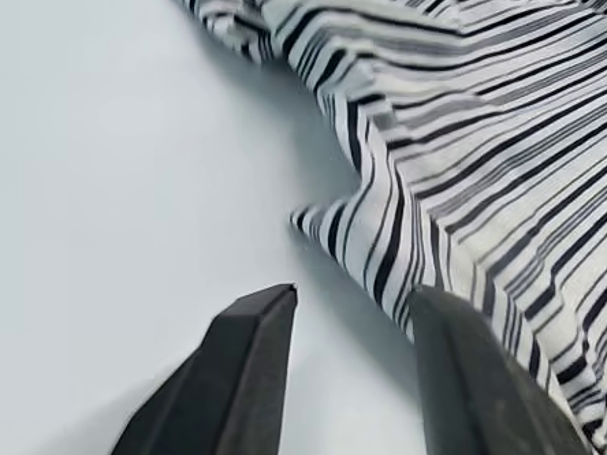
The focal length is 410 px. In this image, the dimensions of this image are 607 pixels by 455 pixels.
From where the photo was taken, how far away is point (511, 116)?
21.6 cm

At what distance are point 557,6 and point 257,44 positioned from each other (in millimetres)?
246

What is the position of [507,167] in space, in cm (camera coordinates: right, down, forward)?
(9.8, -2.9, 19.4)

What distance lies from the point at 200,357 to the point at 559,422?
5.5 cm

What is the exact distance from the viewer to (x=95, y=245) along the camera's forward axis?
0.130 metres

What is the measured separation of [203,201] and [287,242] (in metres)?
0.032

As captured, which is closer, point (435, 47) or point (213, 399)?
point (213, 399)

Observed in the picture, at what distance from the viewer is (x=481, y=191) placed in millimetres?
179

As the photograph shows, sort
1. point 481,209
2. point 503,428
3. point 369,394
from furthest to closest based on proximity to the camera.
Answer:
point 481,209
point 369,394
point 503,428

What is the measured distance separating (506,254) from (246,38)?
0.144 metres

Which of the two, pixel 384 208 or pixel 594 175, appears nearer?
pixel 384 208

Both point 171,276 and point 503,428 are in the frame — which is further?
point 171,276

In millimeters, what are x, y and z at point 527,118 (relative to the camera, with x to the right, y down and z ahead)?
(121, -59, 219)

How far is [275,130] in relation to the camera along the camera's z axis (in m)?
0.173

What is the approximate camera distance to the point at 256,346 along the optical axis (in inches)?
2.75

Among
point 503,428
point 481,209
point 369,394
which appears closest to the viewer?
point 503,428

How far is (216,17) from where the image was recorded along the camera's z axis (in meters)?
0.195

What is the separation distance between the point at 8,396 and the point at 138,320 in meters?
0.033

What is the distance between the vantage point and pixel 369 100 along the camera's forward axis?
170 mm

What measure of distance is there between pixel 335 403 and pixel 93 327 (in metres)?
0.072

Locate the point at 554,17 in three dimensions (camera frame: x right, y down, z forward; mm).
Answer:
(177, -148, 288)

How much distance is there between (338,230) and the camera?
0.138 meters

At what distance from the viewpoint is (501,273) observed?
154mm
